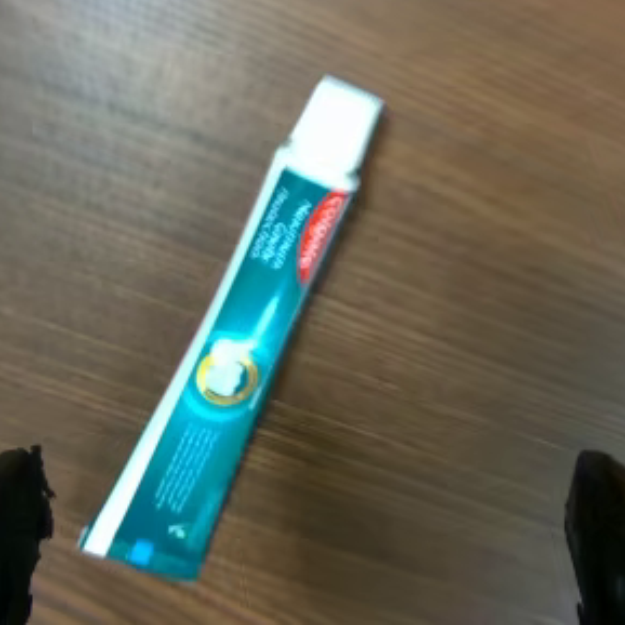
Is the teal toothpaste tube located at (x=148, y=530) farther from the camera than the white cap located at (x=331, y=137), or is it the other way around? The teal toothpaste tube is the more distant one.
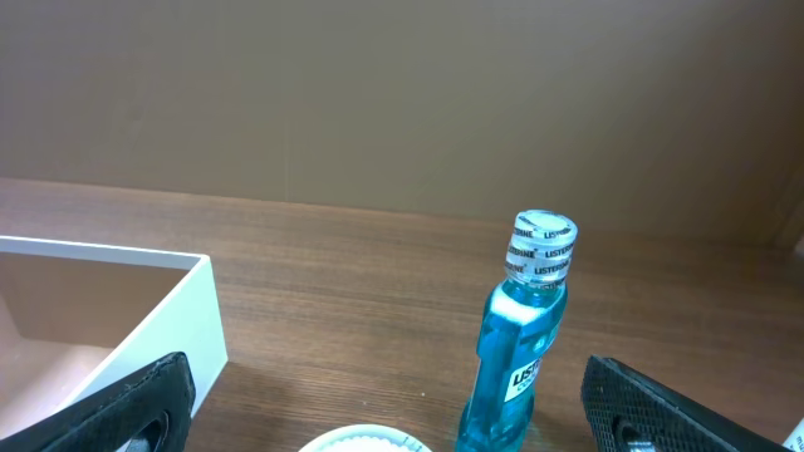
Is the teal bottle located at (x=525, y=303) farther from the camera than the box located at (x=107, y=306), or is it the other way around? The box is the more distant one.
